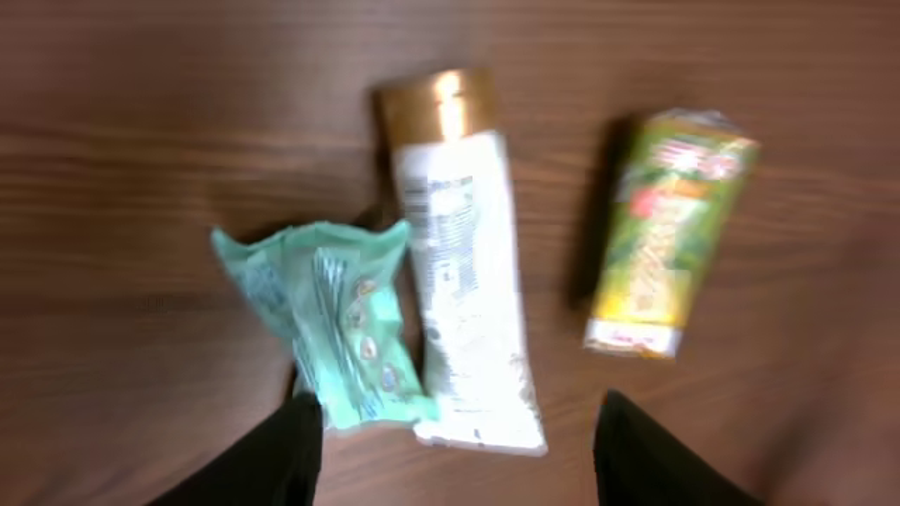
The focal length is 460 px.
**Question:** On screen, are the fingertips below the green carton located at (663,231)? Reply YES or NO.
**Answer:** YES

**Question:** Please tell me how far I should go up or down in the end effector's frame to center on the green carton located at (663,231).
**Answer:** down 2.3 cm

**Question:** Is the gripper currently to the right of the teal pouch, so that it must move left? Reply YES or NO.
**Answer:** YES

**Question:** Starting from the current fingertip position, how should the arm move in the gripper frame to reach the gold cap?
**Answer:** left 0.3 cm, then up 4.5 cm, then forward 11.6 cm

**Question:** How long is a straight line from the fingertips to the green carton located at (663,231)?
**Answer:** around 18.9 cm

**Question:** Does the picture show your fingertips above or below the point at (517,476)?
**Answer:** above

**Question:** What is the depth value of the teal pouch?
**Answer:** around 17.8 cm

